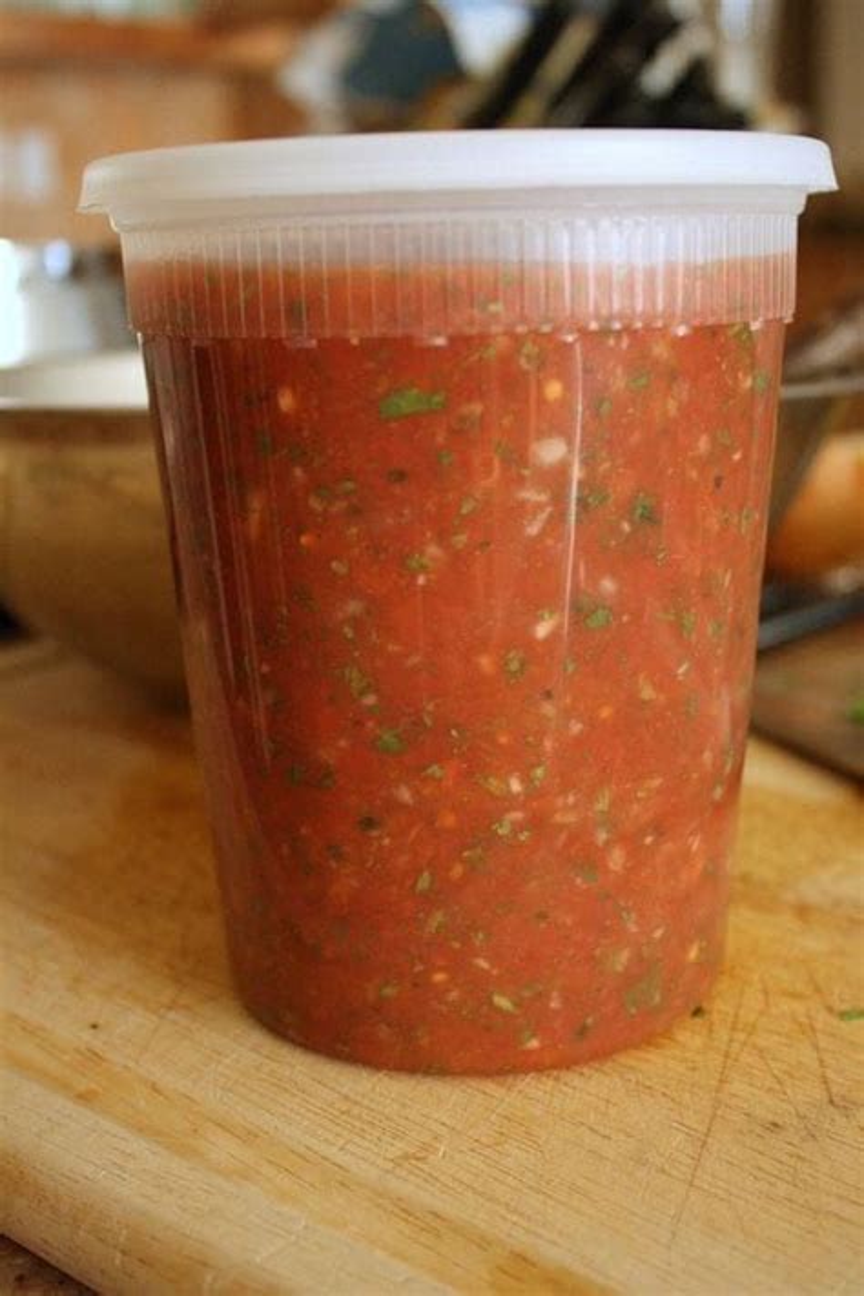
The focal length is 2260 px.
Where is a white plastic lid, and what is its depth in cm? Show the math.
Pixel: (452, 168)
Endpoints: (86, 179), (830, 157)
Apparent size = √((830 − 86)² + (179 − 157)²) = 744 px
Actual size ≈ 11.2 cm
Distance = focal length × actual size / apparent size = 2260 × 11.2 / 744 = 34.0 cm
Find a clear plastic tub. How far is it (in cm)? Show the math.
Pixel: (471, 562)
Endpoints: (456, 139), (478, 1065)
Apparent size = √((478 − 456)² + (1065 − 139)²) = 926 px
Actual size ≈ 15.0 cm
Distance = focal length × actual size / apparent size = 2260 × 15.0 / 926 = 36.6 cm
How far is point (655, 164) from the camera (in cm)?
34.0
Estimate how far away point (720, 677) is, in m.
0.388
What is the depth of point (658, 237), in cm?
35.2
